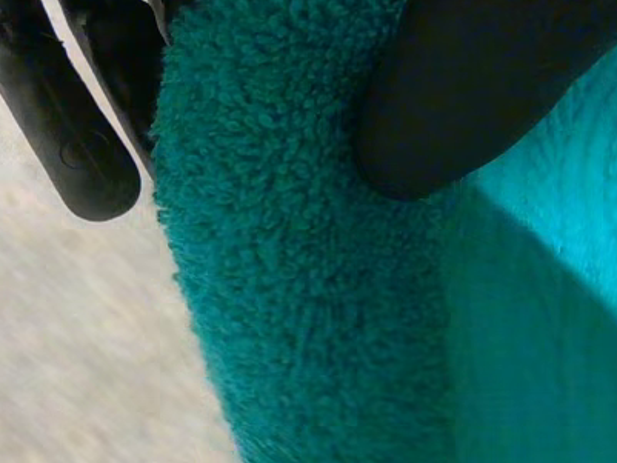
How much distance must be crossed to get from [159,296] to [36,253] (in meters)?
0.132

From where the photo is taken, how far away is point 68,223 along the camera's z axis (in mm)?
607

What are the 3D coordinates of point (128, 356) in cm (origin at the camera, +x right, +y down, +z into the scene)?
(-18.4, 12.7, 60.9)

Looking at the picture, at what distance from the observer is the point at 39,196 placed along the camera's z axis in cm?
60.0

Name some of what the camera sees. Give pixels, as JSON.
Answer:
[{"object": "towel", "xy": [382, 343]}]

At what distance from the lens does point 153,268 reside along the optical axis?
2.056 ft

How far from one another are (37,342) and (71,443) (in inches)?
4.14

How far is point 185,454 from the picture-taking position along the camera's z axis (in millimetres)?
615

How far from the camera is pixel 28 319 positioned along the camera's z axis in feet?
1.915

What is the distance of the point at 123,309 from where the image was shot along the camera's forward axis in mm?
613

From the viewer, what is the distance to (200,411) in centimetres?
62.5

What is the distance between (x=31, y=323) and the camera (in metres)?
0.584

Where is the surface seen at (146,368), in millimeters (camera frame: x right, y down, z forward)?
(-166, 140, 613)
